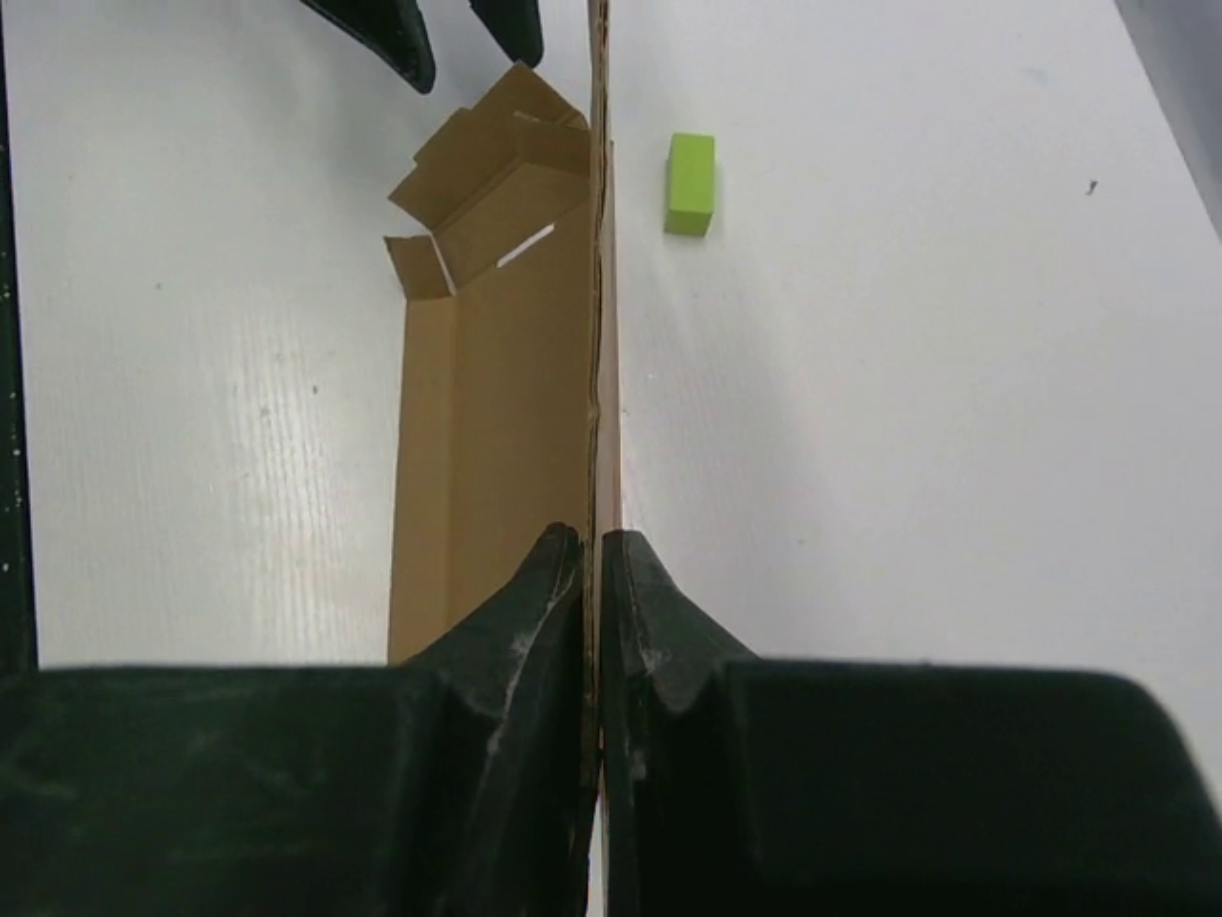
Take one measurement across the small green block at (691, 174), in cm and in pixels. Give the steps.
Physical span: about 5.5 cm
Edge pixels: (688, 233), (694, 134)
Span in pixels = sqrt((694 - 688)^2 + (233 - 134)^2) = 99 px
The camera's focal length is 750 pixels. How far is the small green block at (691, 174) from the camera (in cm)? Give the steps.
Depth = focal length * physical span / span in pixels = 750 * 5.5 / 99 = 41.7 cm
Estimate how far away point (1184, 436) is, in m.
0.431
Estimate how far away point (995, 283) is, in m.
0.444
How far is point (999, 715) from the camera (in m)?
0.032
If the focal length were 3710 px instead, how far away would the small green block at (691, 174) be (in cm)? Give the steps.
Depth = focal length * physical span / span in pixels = 3710 * 5.5 / 99 = 206.1 cm
